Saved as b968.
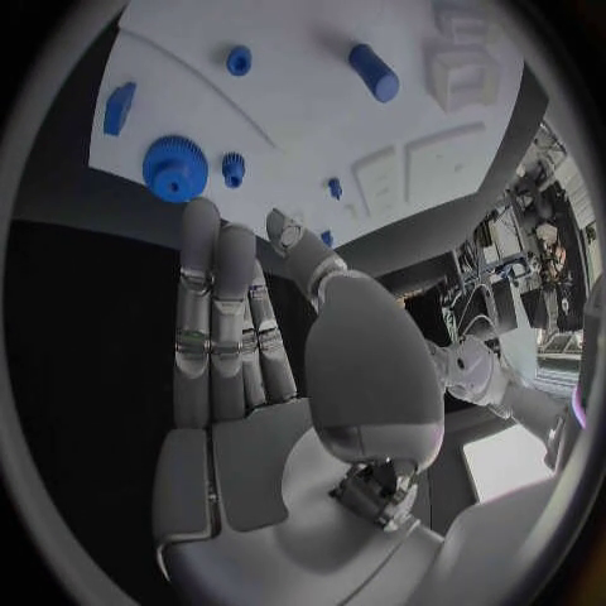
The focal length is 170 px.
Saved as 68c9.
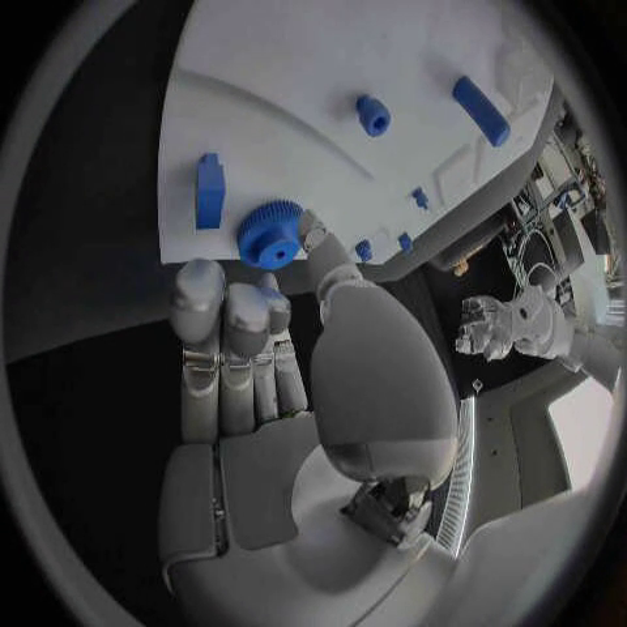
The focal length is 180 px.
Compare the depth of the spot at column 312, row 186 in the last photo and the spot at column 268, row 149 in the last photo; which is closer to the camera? The spot at column 268, row 149 in the last photo.
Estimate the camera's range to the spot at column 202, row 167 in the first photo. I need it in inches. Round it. 4 in.
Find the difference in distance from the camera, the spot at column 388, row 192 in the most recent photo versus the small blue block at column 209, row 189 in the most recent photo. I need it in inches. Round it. 4 in.
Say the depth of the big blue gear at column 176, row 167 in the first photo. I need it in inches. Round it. 4 in.
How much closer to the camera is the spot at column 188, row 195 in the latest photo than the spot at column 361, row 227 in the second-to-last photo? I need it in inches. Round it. 8 in.
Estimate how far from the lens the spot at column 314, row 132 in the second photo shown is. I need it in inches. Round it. 3 in.
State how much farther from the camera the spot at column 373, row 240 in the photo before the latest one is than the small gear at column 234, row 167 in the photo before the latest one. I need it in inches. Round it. 9 in.
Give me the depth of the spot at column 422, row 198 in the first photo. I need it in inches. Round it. 8 in.
